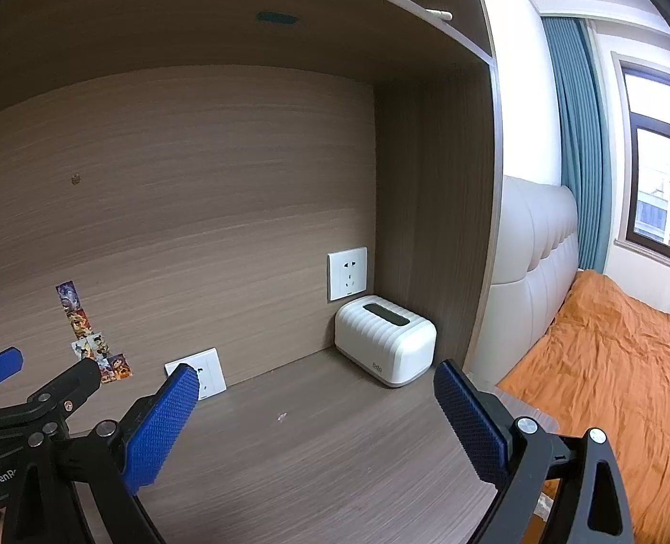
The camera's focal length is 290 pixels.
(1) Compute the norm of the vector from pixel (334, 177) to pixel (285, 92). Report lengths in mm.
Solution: 161
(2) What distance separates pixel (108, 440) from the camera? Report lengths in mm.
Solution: 54
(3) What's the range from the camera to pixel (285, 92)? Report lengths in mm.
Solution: 372
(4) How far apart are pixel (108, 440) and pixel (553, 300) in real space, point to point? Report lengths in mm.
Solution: 1314
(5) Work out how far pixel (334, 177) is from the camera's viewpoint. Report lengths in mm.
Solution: 466
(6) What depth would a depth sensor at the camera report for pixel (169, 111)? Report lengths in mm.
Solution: 286
